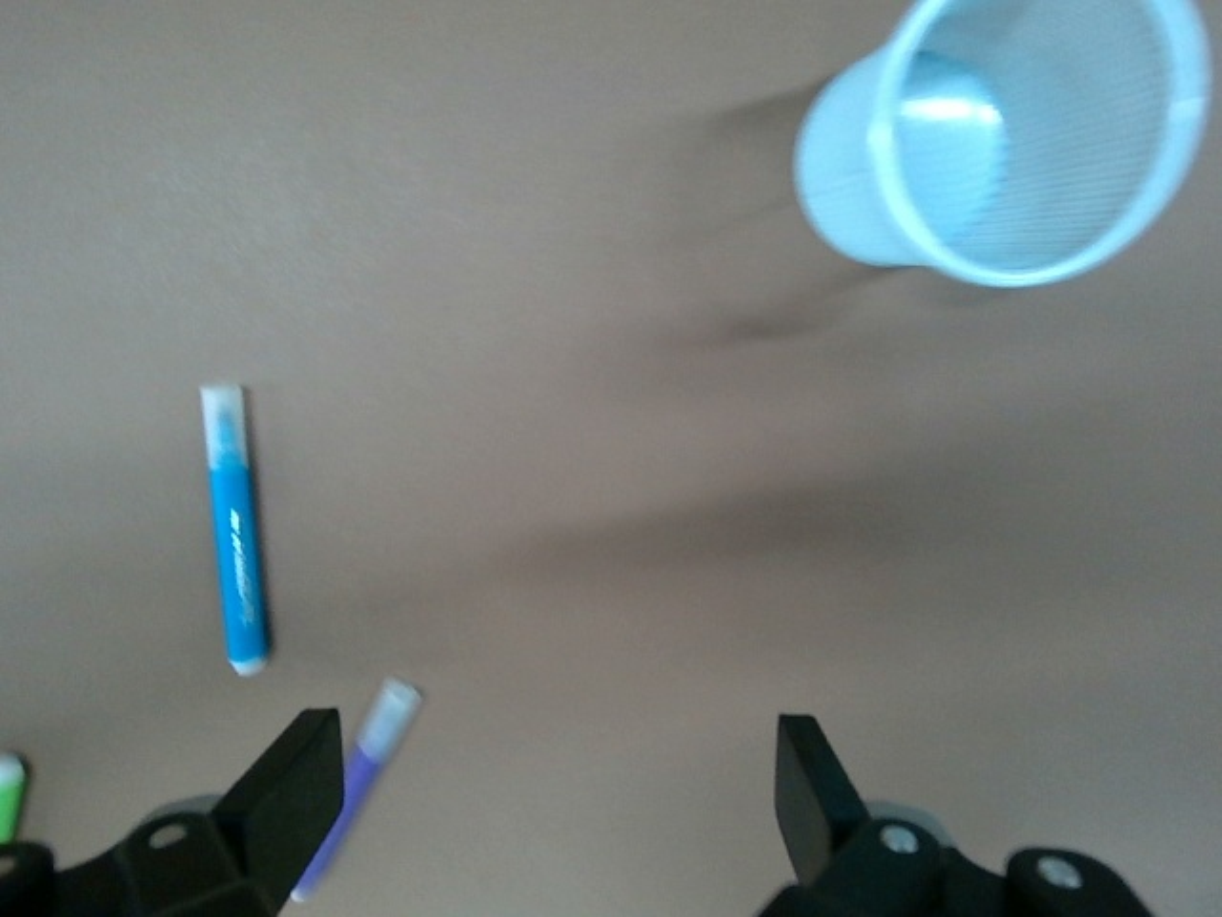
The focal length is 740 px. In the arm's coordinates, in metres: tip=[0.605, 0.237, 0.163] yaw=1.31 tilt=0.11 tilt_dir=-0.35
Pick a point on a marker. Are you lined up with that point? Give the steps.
Marker: pixel (222, 400)
Where the gripper would land: (591, 507)
Error right in the picture: about -0.157 m
Error up in the picture: about 0.051 m
Picture right, in the arm's axes = (cos(yaw), sin(yaw)) = (cos(1.31), sin(1.31)) = (0.258, 0.966)
Picture up, in the arm's axes = (-sin(yaw), cos(yaw)) = (-0.966, 0.258)
Move = error right * picture right + error up * picture up = -0.157 * (0.258, 0.966) + 0.051 * (-0.966, 0.258) = (-0.090, -0.139) m
New position = tip + move = (0.605, 0.237) + (-0.090, -0.139) = (0.515, 0.098) m
Distance to move = sqrt((-0.090)^2 + (-0.139)^2) = 0.166 m
Lined up (within 0.02 m)? 0.166 >= 0.02, so no
